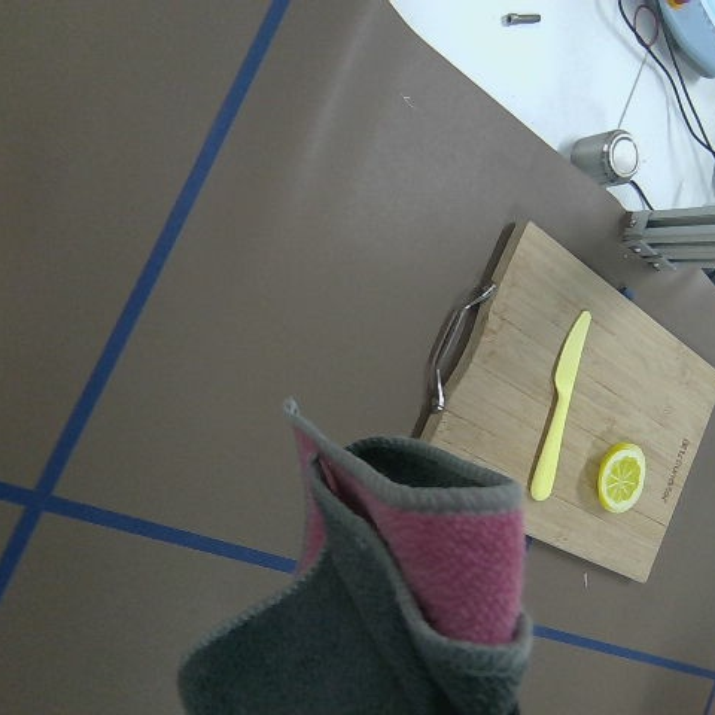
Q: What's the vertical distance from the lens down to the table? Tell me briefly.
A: It's 462mm up.
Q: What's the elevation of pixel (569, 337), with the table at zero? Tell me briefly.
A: Its height is 18mm.
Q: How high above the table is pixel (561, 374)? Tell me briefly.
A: Its height is 19mm.
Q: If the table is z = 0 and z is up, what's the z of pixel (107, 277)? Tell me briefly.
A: It's 0mm up.
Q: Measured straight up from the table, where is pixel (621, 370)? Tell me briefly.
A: It's 16mm up.
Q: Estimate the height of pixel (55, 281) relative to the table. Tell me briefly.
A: Its height is 0mm.
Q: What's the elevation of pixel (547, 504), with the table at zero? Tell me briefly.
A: It's 15mm up.
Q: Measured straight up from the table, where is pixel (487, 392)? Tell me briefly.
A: It's 16mm up.
